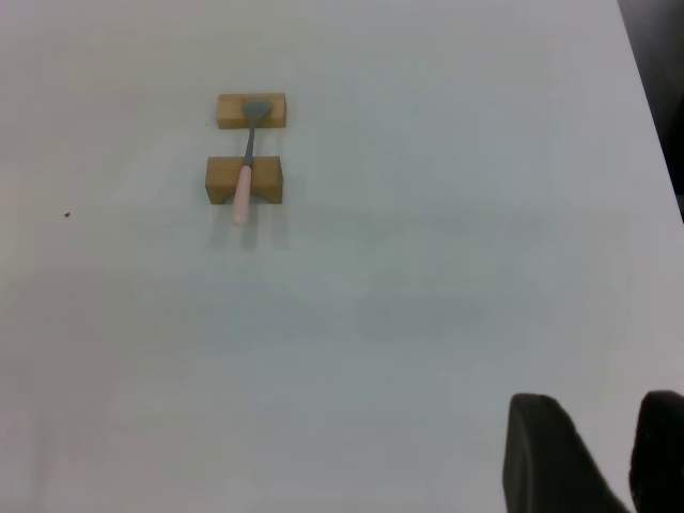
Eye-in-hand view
how far apart the spot at (648, 148) and the pink spoon near (245, 170)
(Unit: inches) Answer in a sentence.
Answer: I'd say 14.1 in.
What distance is the pink spoon near (245, 170) from the camera at in inches? Tell me briefly.
Answer: Roughly 20.8 in from the viewpoint.
From where this photo was taken, how far away is the spot at (354, 412) in inches? Tell me briefly.
Answer: 18.3 in, roughly.
